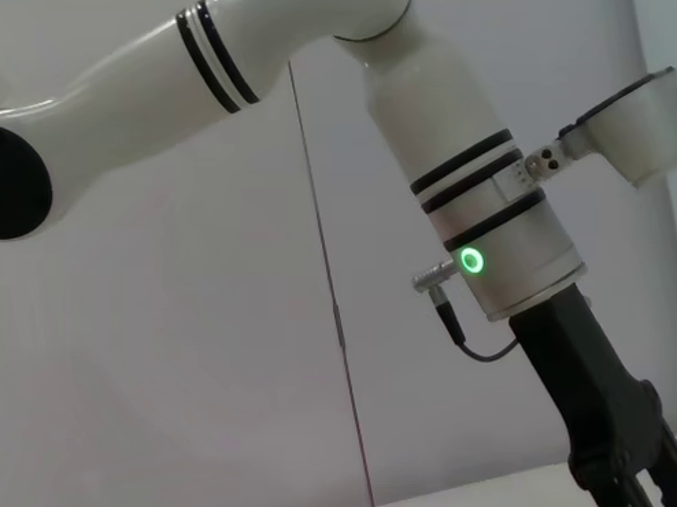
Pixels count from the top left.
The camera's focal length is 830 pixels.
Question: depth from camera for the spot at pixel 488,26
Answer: 83.2 cm.

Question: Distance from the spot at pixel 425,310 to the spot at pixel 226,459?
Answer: 24.9 cm.

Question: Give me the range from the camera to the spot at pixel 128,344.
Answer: 80.2 cm.

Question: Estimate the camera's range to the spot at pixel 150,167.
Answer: 79.3 cm.

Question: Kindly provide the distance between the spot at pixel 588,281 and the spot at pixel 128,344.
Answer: 47.5 cm.

